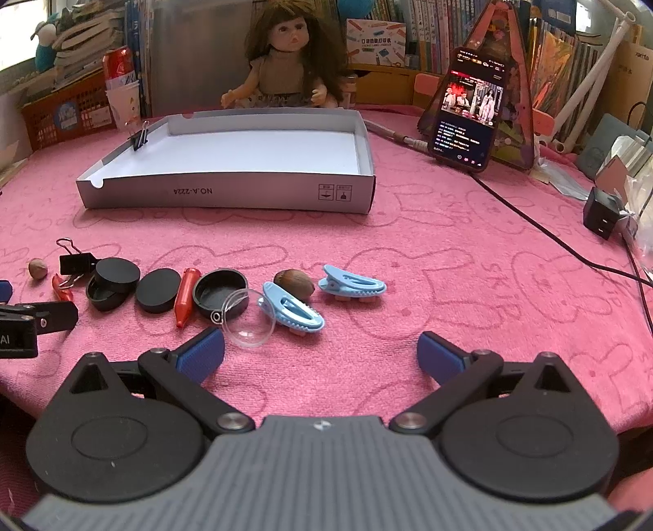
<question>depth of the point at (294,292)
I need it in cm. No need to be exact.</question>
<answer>Roughly 17 centimeters</answer>
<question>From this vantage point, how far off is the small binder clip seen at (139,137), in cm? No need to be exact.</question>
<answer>Roughly 34 centimeters</answer>
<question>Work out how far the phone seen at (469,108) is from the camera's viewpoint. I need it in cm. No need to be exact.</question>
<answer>Roughly 32 centimeters</answer>
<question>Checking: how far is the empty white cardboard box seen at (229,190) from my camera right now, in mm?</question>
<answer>Roughly 240 millimeters</answer>
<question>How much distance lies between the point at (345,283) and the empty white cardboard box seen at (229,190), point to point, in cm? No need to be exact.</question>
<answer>Roughly 13 centimeters</answer>
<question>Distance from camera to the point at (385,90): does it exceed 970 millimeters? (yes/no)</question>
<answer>No</answer>
